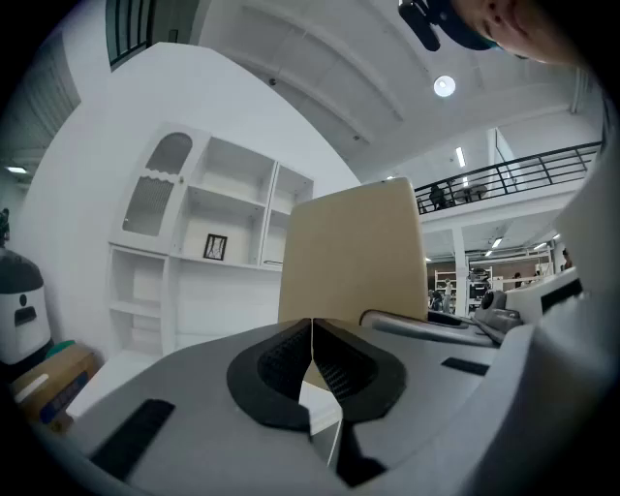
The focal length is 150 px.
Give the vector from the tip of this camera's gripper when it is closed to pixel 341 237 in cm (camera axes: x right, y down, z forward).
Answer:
(2.5, -6.4, 4.4)

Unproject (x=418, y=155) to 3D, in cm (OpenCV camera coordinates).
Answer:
(324.2, -276.0, 336.0)

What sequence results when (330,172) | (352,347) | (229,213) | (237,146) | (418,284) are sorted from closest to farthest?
(352,347) → (418,284) → (237,146) → (229,213) → (330,172)

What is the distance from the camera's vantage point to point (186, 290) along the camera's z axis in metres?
0.637

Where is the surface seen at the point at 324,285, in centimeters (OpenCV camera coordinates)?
(1.4, 4.1, 15.5)

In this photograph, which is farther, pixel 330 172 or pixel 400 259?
pixel 330 172

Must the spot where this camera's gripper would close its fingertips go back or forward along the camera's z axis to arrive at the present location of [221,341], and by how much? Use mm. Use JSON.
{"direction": "back", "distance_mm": 44}

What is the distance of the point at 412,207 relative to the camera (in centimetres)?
11.9

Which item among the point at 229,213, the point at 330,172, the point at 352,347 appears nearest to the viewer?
the point at 352,347

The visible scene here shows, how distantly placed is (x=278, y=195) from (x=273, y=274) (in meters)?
0.578

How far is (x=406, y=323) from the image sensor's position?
0.088 metres

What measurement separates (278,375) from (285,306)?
0.112 meters

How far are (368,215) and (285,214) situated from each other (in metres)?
0.708

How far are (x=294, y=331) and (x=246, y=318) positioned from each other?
2.957 ft

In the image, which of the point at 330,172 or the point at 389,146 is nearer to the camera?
the point at 330,172

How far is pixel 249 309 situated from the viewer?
826 mm

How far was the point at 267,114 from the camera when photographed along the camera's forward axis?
1103mm

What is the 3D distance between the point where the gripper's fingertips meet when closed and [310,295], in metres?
0.052

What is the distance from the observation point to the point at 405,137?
326.8cm

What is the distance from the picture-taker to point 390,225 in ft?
0.419

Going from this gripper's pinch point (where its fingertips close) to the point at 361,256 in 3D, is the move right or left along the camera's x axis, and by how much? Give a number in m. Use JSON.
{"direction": "right", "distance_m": 0.042}

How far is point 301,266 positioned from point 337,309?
2.60 inches

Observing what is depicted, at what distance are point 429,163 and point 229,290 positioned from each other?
5.460 meters

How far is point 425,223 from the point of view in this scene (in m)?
2.926

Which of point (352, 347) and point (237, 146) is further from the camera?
point (237, 146)

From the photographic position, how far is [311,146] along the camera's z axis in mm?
1363

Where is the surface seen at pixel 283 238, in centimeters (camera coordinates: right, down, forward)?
(-19.5, -6.1, 103.0)
